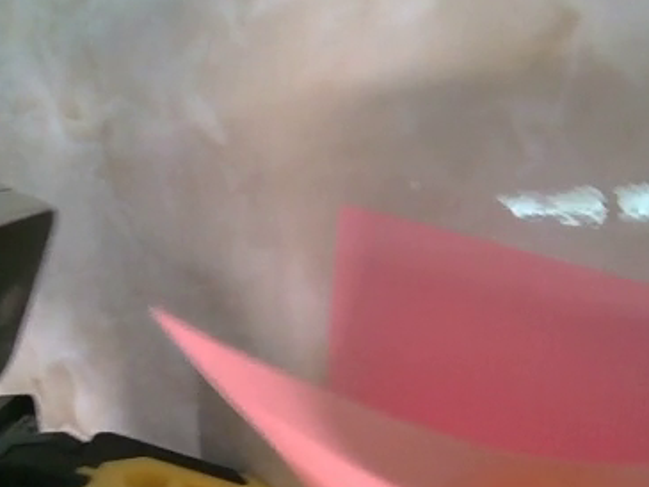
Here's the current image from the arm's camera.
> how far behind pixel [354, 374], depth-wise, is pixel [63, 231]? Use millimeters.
82 millimetres
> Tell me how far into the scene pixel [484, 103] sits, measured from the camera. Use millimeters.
112 millimetres
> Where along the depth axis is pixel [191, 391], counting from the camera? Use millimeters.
185 millimetres
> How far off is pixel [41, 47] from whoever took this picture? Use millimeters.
214 millimetres
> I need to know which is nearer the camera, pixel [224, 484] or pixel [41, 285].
pixel [224, 484]
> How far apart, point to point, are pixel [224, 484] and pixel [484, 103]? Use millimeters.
106 millimetres
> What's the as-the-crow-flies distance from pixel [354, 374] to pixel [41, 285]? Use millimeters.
145 millimetres
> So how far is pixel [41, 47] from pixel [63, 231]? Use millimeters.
56 millimetres
